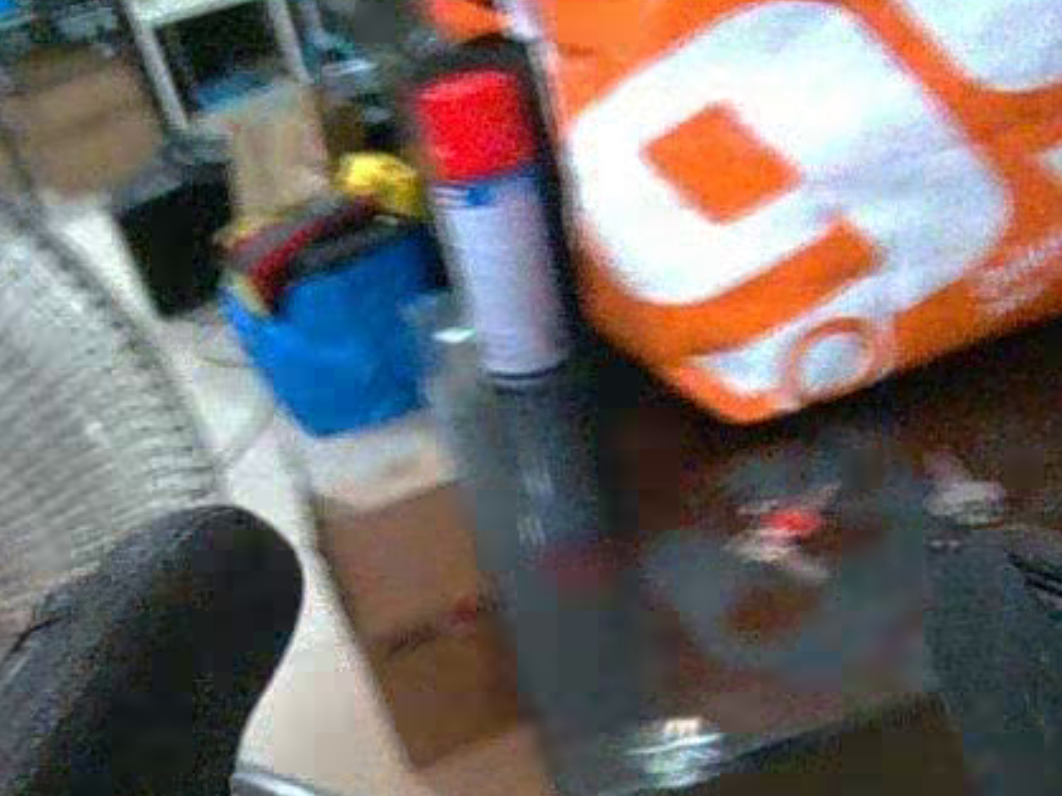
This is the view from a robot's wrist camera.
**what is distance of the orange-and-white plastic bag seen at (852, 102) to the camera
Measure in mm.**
I'd say 508 mm.

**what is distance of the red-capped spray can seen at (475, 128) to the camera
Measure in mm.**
I'd say 610 mm.

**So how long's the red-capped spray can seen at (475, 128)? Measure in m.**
0.200 m, roughly.

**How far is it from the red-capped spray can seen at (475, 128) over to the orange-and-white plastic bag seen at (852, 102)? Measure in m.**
The distance is about 0.221 m.

